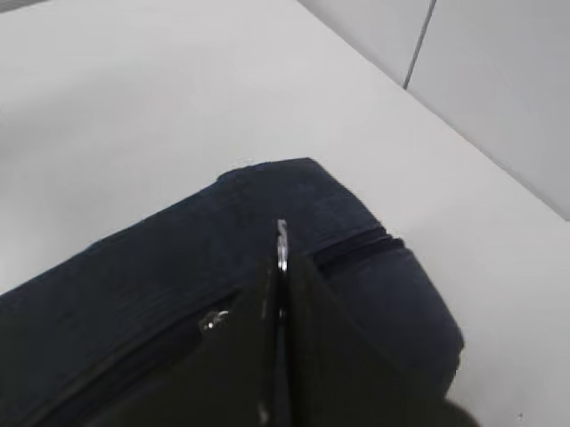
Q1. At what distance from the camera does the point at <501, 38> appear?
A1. 39.4 centimeters

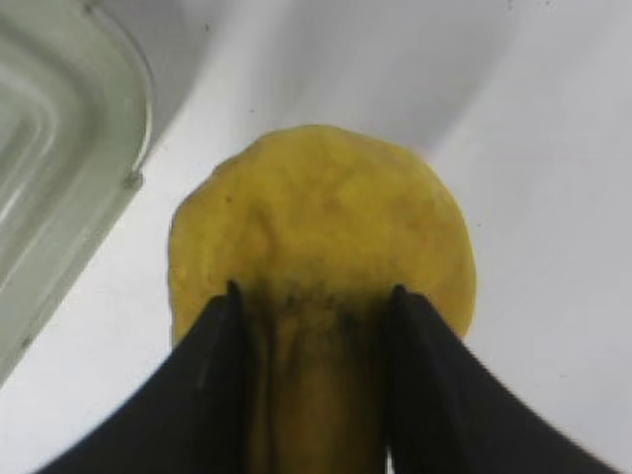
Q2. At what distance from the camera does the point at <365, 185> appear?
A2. 11.9 centimeters

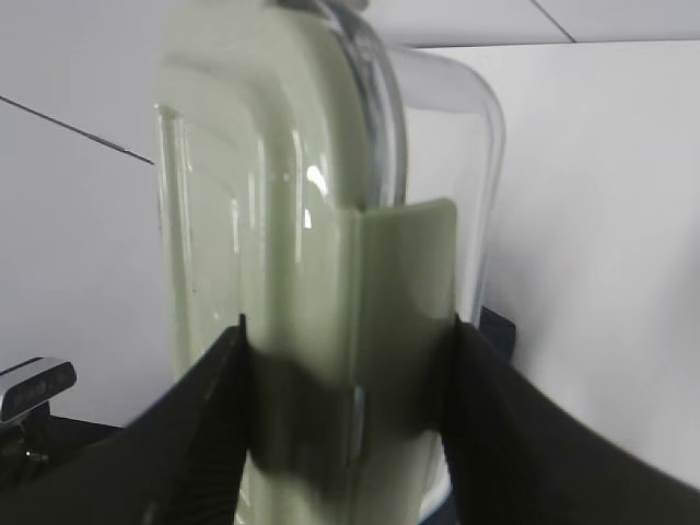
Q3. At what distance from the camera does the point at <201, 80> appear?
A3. 11.7 centimeters

